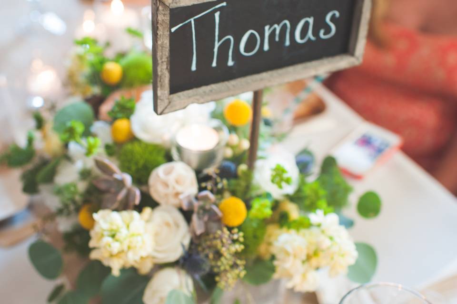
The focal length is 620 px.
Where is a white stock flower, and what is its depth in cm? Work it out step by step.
Pixel: (313, 252)
Endpoints: (274, 274), (348, 233)
Apparent span = sqrt((348 - 274)^2 + (274 - 233)^2) = 85 px
Physical span: about 9.6 cm
Distance from the camera = focal length * physical span / apparent span = 620 * 9.6 / 85 = 70.0 cm
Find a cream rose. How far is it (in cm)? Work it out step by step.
Pixel: (166, 121)
Endpoints: (132, 124), (212, 111)
Apparent span = sqrt((212 - 132)^2 + (124 - 111)^2) = 81 px
Physical span: about 10.1 cm
Distance from the camera = focal length * physical span / apparent span = 620 * 10.1 / 81 = 77.3 cm
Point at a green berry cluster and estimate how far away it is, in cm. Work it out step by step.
Pixel: (224, 256)
Endpoints: (219, 230), (231, 288)
Apparent span = sqrt((231 - 219)^2 + (288 - 230)^2) = 59 px
Physical span: about 6.7 cm
Distance from the camera = focal length * physical span / apparent span = 620 * 6.7 / 59 = 70.4 cm
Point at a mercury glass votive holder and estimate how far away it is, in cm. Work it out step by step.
Pixel: (203, 155)
Endpoints: (176, 160), (228, 134)
Apparent span = sqrt((228 - 176)^2 + (160 - 134)^2) = 58 px
Physical span: about 7.2 cm
Distance from the camera = focal length * physical span / apparent span = 620 * 7.2 / 58 = 77.0 cm
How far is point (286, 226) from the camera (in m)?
0.741
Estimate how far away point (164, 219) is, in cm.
70.2
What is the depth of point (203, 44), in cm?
61.5
